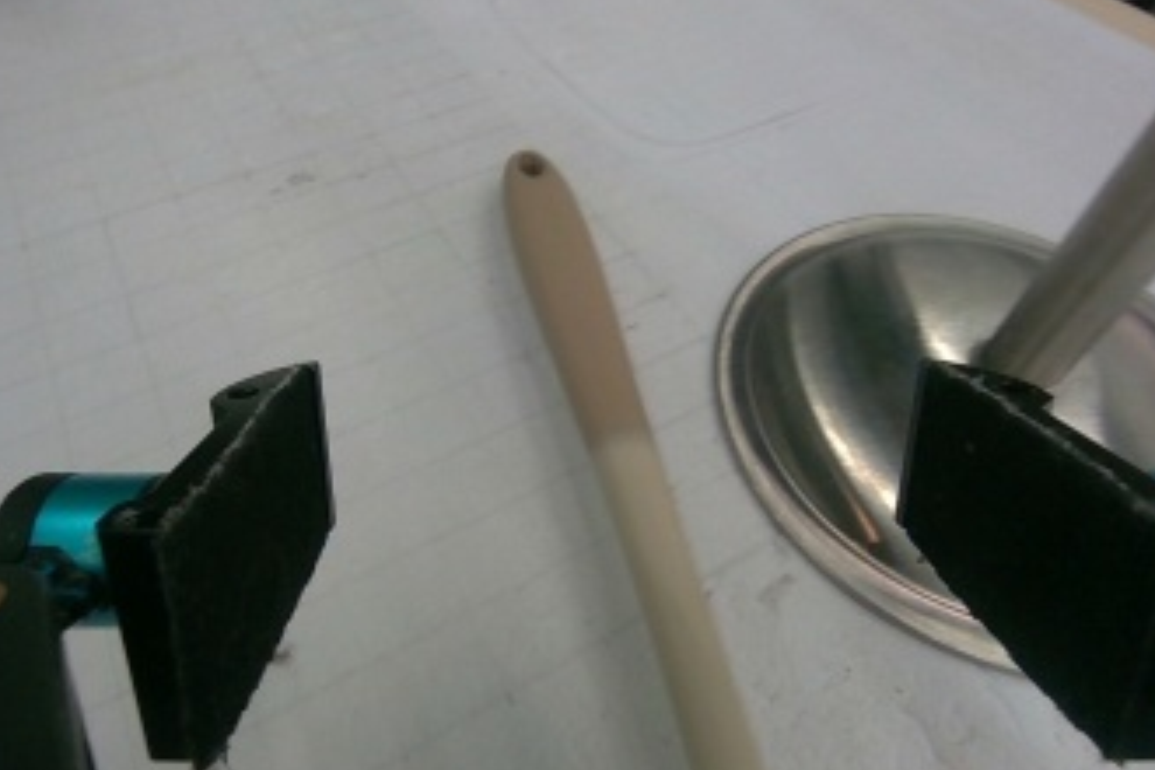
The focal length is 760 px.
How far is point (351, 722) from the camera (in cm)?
15.6
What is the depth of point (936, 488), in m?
0.10
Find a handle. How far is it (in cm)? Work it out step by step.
Position in the image: (589, 362)
Edge pixels: (603, 487), (662, 467)
Apparent span = √((662 − 603)² + (487 − 467)²) = 62 px
Actual span ≈ 1.6 cm
Distance from the camera = focal length × actual span / apparent span = 760 × 1.6 / 62 = 19.6 cm
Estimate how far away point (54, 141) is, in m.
0.27
